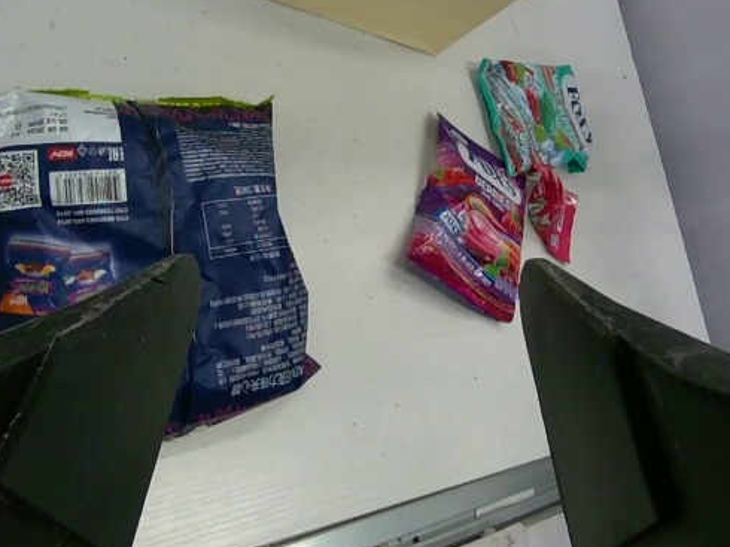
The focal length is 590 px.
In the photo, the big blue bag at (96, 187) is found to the left of the gripper.
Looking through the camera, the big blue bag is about 32.2 cm away.
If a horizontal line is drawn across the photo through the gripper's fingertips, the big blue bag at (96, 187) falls above it.
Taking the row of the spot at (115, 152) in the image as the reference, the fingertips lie below it.
